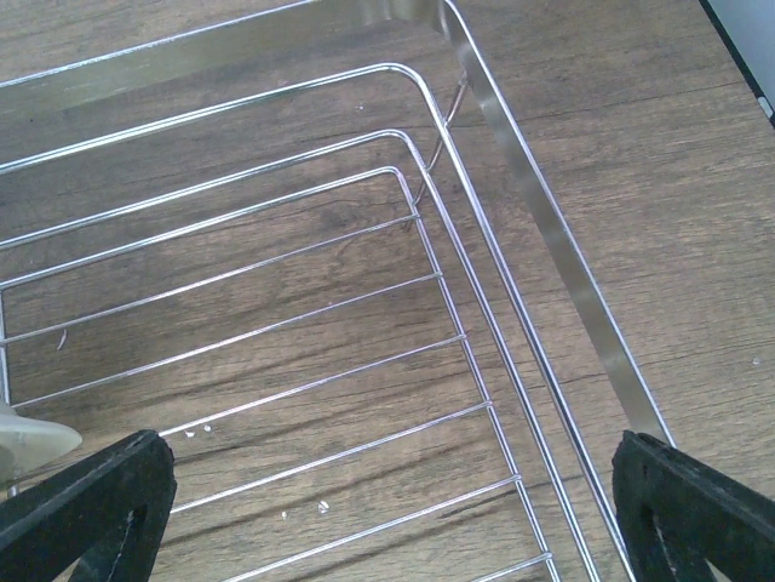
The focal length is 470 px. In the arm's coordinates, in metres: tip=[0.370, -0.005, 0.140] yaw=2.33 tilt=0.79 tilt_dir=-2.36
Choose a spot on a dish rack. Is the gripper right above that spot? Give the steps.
Dish rack: pixel (323, 275)
Where the gripper would land: (397, 463)
Gap right in the image: about -0.037 m
Gap up in the image: about 0.089 m
Image right, in the arm's axes = (cos(yaw), sin(yaw)) = (cos(2.33), sin(2.33)) = (-0.688, 0.725)
Image up, in the arm's axes = (-sin(yaw), cos(yaw)) = (-0.725, -0.688)
Move = gap right * image right + gap up * image up = -0.037 * (-0.688, 0.725) + 0.089 * (-0.725, -0.688) = (-0.039, -0.088) m
Goal = tip + move = (0.370, -0.005) + (-0.039, -0.088) = (0.331, -0.093) m
Distance to move = sqrt((-0.039)^2 + (-0.088)^2) = 0.096 m
Lined up (within 0.02 m)? 0.096 >= 0.02, so no
